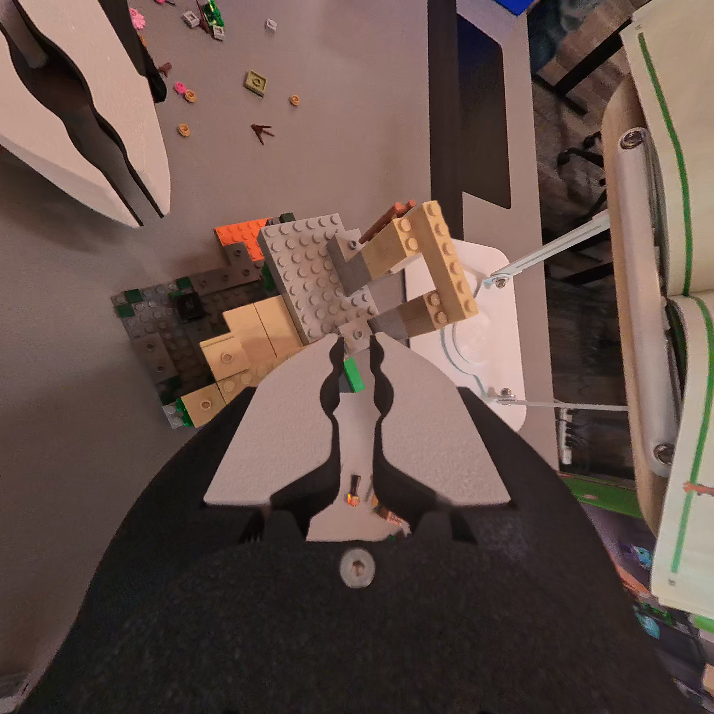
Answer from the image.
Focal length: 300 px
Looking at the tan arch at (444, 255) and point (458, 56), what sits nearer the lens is the tan arch at (444, 255).
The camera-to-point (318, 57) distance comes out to 0.29 meters.
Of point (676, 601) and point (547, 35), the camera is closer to point (676, 601).
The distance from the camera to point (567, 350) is 1.61 meters.
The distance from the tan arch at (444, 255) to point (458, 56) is 0.45 meters.
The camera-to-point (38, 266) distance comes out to 0.19 meters.
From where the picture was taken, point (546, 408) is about 0.39 meters away.
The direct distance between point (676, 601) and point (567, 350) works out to 1.74 meters.
